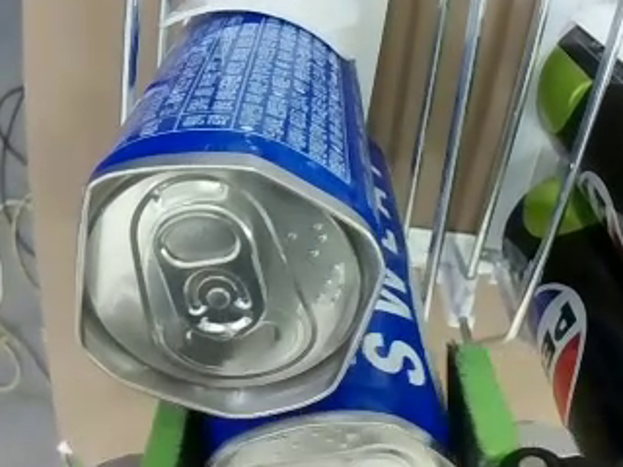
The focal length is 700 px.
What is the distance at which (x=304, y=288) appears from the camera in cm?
10.8

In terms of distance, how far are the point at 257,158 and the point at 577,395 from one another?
0.125 metres

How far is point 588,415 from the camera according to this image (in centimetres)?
17.1

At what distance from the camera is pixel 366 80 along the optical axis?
0.233 meters

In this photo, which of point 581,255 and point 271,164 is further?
point 581,255

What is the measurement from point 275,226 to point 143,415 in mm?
254

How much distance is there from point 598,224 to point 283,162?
0.139 metres

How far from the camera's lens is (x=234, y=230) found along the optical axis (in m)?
0.103

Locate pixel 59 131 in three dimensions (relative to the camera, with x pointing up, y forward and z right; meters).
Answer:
(0.038, 0.250, -0.095)

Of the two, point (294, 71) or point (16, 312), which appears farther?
point (16, 312)

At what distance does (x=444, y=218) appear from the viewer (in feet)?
0.850

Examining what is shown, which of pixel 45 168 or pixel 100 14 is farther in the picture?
pixel 45 168

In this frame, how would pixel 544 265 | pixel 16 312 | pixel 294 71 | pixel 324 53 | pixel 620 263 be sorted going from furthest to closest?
pixel 16 312, pixel 544 265, pixel 620 263, pixel 324 53, pixel 294 71

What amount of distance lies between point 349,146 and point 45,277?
0.677 ft

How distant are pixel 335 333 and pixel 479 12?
0.499ft

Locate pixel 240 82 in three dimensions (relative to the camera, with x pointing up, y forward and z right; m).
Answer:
(0.026, 0.120, -0.012)

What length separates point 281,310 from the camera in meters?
0.110

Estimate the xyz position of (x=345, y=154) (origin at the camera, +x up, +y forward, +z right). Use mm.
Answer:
(13, 117, 6)

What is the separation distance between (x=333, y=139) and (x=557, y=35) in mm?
141

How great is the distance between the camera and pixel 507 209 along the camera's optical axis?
0.256 m

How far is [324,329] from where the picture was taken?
111mm

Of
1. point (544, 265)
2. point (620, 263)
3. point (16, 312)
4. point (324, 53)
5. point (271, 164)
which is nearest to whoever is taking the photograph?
point (271, 164)

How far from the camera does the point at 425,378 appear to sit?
134mm
